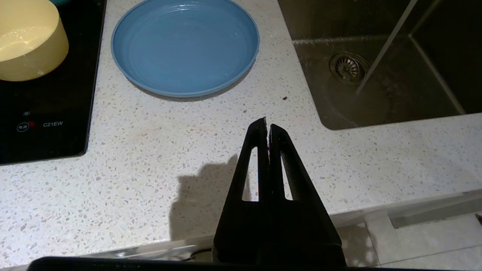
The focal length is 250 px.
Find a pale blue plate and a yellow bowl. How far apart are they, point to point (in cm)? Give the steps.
Pale blue plate: at (185, 45), depth ~ 36.4 cm
Yellow bowl: at (28, 41), depth ~ 34.5 cm
Gap in the image plane ~ 21.9 cm
Depth gap = 36.4 - 34.5 = 1.9 cm
Distance = sqrt(gap in the image plane**2 + depth gap**2) = sqrt(21.9**2 + 1.9**2) = 22.0 cm
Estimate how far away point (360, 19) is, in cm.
66.1
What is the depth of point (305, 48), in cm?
69.1
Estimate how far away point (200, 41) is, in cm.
37.1
